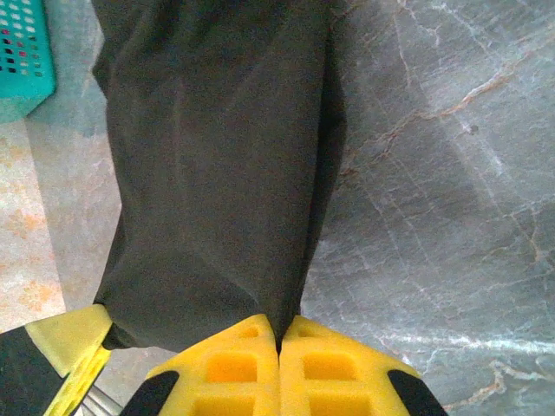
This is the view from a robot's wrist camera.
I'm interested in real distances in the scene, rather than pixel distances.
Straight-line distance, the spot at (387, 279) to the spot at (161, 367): 98 millimetres.
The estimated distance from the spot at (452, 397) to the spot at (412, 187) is 80 millimetres.
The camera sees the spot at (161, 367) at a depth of 66 millimetres.
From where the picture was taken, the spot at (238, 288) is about 150 millimetres away.
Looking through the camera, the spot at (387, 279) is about 138 millimetres away.
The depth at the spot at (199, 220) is 173 millimetres.
